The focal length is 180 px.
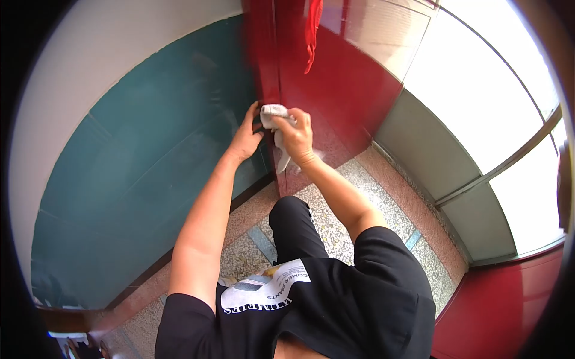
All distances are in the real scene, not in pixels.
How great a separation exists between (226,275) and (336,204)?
0.782 metres

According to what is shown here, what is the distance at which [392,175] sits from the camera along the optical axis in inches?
40.51

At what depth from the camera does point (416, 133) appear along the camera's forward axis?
0.787 meters

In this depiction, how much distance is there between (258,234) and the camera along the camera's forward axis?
948mm

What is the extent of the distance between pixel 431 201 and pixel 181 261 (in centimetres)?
131.0

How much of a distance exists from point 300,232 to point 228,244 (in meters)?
0.571

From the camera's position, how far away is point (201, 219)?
0.275 metres

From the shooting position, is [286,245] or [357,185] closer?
[286,245]

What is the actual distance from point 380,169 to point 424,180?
31.1 centimetres

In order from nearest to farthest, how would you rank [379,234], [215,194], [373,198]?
[379,234], [215,194], [373,198]

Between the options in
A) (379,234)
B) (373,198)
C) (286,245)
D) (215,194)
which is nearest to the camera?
(379,234)

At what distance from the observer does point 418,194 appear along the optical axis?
0.969m

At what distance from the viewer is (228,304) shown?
23.2 cm

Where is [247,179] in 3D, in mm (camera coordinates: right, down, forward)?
(-238, -36, 1027)

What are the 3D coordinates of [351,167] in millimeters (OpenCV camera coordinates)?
(374, -112, 1065)

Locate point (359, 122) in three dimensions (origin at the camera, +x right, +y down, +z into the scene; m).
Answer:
(0.422, -0.386, 1.020)

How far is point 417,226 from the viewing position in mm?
905

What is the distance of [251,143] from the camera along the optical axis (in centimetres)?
37.4

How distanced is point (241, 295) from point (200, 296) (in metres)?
0.078

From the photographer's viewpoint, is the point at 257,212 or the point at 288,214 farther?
the point at 257,212

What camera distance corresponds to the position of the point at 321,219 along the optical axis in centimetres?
95.7

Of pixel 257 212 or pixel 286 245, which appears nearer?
pixel 286 245

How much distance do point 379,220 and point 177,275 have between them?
1.200 ft
